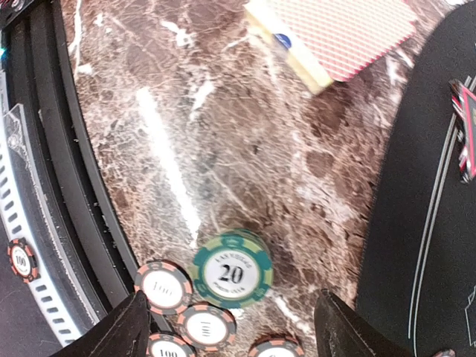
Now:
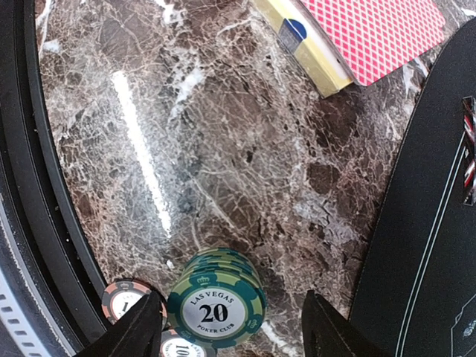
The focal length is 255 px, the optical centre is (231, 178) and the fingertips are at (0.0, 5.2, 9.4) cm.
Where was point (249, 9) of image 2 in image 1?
[246, 27]
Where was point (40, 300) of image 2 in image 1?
[79, 287]
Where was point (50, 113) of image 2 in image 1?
[88, 124]
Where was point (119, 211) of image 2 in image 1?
[150, 201]
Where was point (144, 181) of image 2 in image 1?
[170, 175]
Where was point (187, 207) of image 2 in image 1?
[207, 195]
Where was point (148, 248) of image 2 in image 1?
[174, 232]
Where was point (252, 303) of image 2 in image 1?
[265, 273]
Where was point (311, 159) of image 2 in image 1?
[307, 148]
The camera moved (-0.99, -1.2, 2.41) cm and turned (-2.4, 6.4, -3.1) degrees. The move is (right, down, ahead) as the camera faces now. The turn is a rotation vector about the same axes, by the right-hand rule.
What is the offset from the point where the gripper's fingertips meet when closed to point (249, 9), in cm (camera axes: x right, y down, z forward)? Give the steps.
Match in image 1: (246, 27)
Lens distortion: large, but it has little effect on this depth
Without the rotation = (246, 27) rotated by (2.4, -6.4, 3.1) degrees = (226, 13)
Parallax in x = 226 - 249 = -23 px
Pixels from centre = 226 - 231 = -5 px
Depth = (focal length · move right - pixels from centre · move ahead) / parallax = (255 · (-0.99) - (-5) · 2.41) / (-23) = (-252.45 - (-12.05)) / (-23) = -240.4 / (-23) = 10.5 cm
Right of the camera ≈ 0.9 cm
Down from the camera ≈ -8.3 cm
Offset = (right, down, depth) - fingertips = (0.9, -8.3, 10.5) - (0.0, 5.2, 9.4) = (0.9, -13.5, 1.1) cm
Is that point where the fingertips would close? no
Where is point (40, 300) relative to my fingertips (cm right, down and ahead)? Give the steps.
Match in image 1: (79, 287)
Lens distortion: too large to triangulate
Estimated depth ≈ 12.3 cm
Right of the camera ≈ -12.7 cm
Down from the camera ≈ 8.1 cm
Offset = (right, down, depth) - fingertips = (-12.7, 8.1, 12.3) - (0.0, 5.2, 9.4) = (-12.7, 2.9, 2.9) cm
Is that point where the fingertips would close? no
